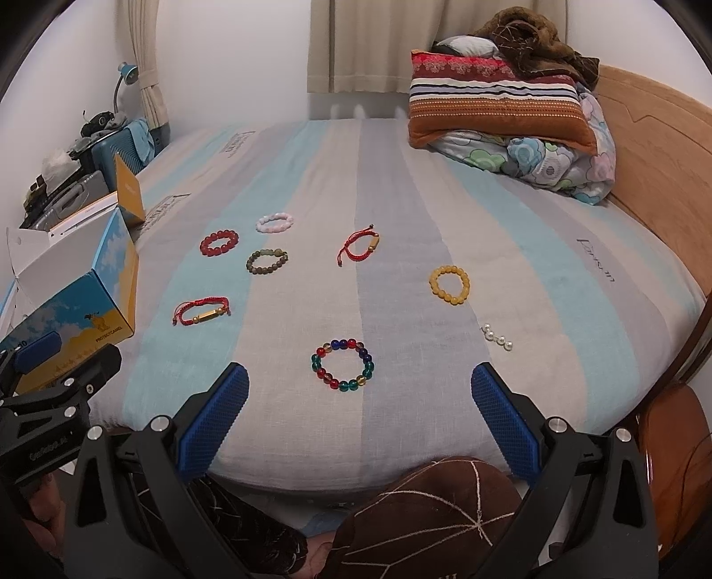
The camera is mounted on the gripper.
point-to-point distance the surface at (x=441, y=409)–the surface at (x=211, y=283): 0.352 meters
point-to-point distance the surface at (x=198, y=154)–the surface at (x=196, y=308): 0.945 meters
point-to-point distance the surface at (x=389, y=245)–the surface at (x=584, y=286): 0.363 meters
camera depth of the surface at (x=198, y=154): 0.897 meters
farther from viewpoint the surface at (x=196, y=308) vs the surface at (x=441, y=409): the surface at (x=196, y=308)
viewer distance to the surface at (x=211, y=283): 0.365 meters
